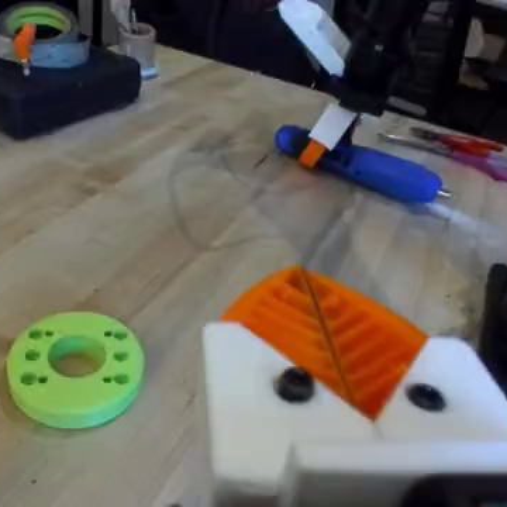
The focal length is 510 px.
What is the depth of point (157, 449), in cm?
31.4
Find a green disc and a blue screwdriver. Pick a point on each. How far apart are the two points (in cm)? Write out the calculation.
Green disc: at (75, 366), depth: about 35.2 cm
Blue screwdriver: at (385, 173), depth: about 61.4 cm
Difference in the image plane: about 36.3 cm
Depth difference = 61.4 - 35.2 = 26.2 cm
Straight-line distance = sqrt(difference in the image plane^2 + depth difference^2) = sqrt(36.3^2 + 26.2^2) = 44.8 cm
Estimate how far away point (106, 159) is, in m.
0.607
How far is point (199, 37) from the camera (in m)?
1.620
